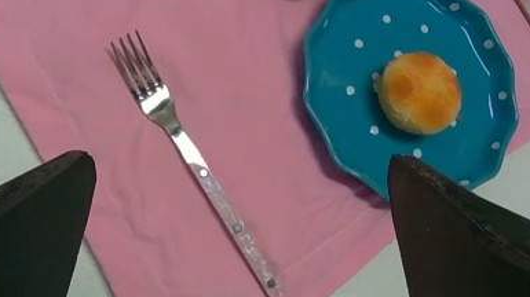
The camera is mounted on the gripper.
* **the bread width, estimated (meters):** 0.07
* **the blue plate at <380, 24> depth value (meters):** 0.45
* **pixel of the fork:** <198, 168>
